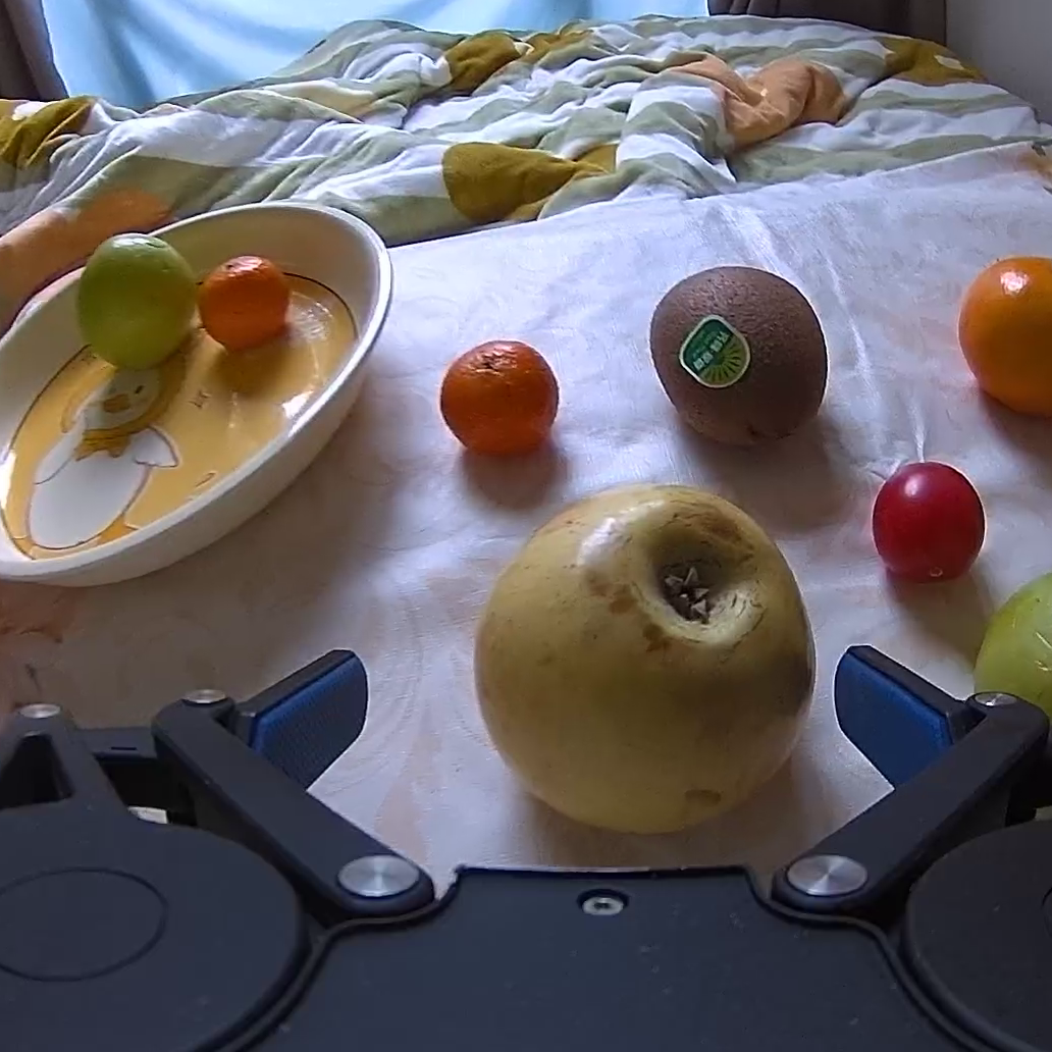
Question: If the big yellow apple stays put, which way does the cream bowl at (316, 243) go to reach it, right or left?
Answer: Right

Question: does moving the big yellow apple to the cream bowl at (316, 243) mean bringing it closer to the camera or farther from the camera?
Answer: Farther

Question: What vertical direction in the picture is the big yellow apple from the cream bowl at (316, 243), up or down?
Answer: Down

